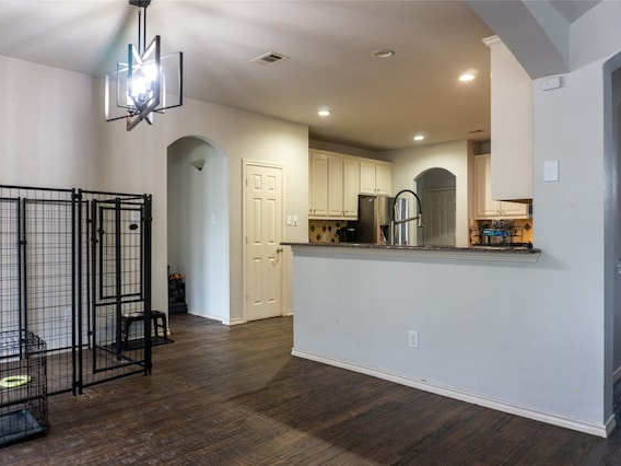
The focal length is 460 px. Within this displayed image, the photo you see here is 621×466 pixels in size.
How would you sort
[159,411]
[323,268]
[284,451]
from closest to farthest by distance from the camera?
[284,451]
[159,411]
[323,268]

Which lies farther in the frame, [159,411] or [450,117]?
[450,117]

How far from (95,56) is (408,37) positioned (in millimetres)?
2542

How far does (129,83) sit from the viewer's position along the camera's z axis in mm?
2740

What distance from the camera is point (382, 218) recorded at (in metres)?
7.43

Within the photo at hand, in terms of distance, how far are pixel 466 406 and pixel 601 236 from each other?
129 cm

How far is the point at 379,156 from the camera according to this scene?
27.3ft

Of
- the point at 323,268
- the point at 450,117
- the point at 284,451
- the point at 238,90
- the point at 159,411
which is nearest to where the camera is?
the point at 284,451

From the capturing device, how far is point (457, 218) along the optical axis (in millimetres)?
7383

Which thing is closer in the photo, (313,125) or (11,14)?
(11,14)

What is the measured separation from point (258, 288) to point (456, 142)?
4.08 meters

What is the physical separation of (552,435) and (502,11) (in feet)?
7.28

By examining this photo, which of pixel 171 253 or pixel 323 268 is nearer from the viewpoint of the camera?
pixel 323 268

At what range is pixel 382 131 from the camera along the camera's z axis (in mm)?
6679

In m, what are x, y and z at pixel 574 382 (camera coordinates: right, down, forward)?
(1.49, 0.84, 2.62)

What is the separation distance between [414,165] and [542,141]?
5.23 metres

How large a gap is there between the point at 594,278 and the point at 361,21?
2152 millimetres

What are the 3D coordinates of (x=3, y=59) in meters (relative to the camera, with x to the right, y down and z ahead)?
(-2.56, -1.45, 3.75)

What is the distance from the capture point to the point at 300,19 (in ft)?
10.1

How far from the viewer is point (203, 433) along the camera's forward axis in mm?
2518

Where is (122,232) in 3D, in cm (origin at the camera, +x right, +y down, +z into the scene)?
(-184, -1, 444)

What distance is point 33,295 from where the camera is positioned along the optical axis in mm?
3862

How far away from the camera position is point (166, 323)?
4.70 m
